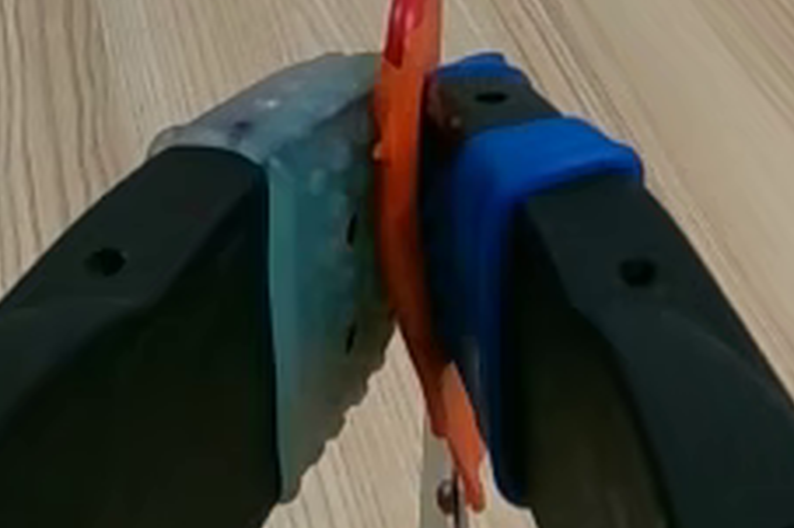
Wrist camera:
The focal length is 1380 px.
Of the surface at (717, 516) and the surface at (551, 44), the surface at (717, 516) is higher.
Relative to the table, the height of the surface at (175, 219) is 11.6 in.
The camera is 14.4 in above the table.
